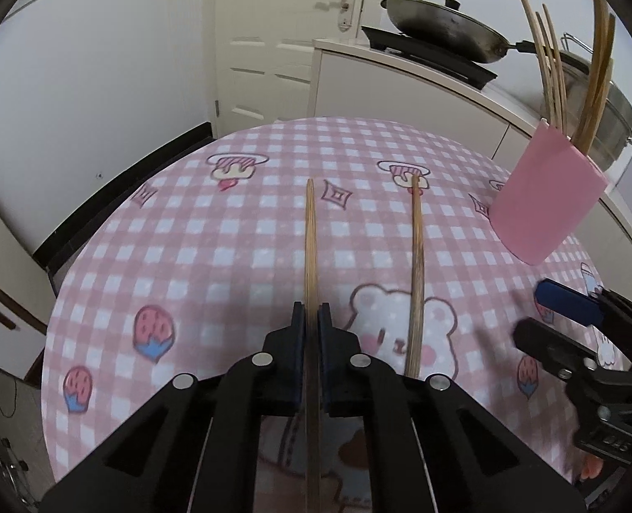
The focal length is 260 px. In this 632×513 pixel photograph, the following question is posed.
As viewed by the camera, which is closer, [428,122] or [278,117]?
[428,122]

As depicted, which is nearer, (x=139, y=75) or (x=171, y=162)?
(x=139, y=75)

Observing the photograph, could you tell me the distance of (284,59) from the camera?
87.7 centimetres

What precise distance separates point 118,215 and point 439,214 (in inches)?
9.91

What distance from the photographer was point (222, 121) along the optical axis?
4.394 ft

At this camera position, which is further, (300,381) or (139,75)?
(139,75)

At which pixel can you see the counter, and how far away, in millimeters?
(235, 248), 147 millimeters

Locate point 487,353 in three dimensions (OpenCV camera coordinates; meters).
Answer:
(0.103, 0.059, 0.121)

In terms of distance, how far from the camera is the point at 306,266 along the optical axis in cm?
14.6

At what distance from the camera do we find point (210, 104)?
1.263 metres

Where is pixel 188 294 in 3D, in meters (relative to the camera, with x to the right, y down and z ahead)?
(-0.069, 0.021, 0.126)

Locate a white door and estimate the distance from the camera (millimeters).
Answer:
(264, 62), 928 millimeters

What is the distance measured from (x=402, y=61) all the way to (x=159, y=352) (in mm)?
495

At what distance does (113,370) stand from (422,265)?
19.0 cm

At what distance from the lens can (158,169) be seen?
1220 millimetres

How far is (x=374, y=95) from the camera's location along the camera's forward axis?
40.3 cm

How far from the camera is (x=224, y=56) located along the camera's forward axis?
0.977 m

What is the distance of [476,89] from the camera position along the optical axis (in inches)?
12.67

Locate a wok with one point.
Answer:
(438,25)

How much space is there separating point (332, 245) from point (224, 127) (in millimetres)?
1558
